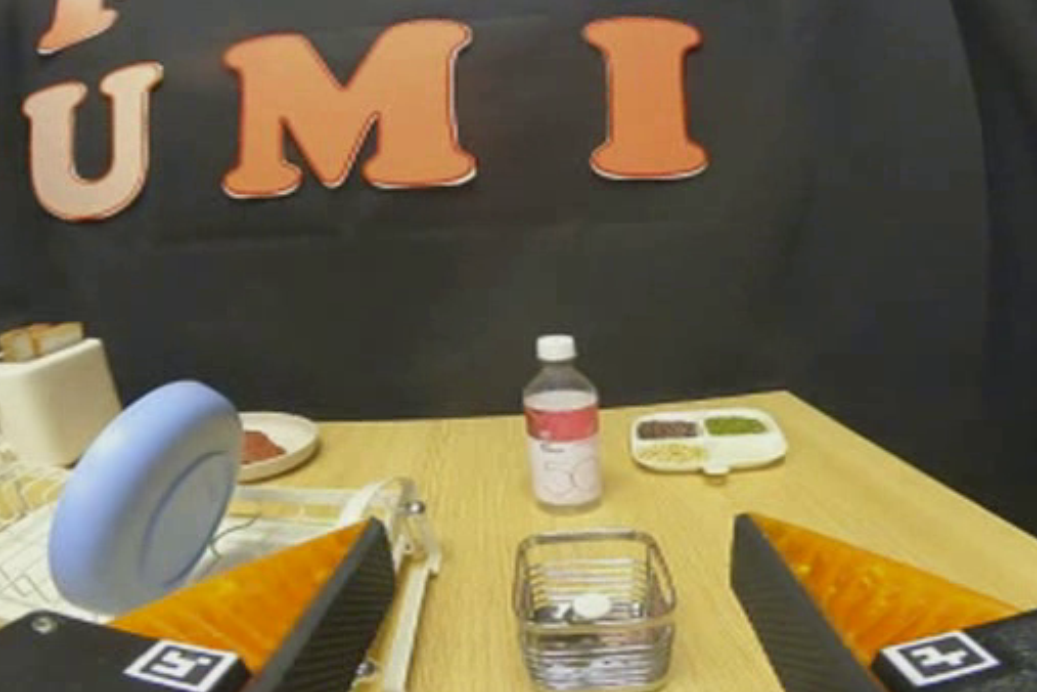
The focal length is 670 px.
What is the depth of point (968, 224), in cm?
79.6
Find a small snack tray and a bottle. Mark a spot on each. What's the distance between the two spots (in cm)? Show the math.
Small snack tray: pixel (729, 439), depth ≈ 63.8 cm
Bottle: pixel (555, 398), depth ≈ 51.0 cm
Gap in the image plane ≈ 19.2 cm
Depth gap = 63.8 - 51.0 = 12.8 cm
Distance = √(gap in the image plane² + depth gap²) = √(19.2² + 12.8²) = 23.1 cm
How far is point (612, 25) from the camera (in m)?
0.811
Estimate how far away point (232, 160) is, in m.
0.823
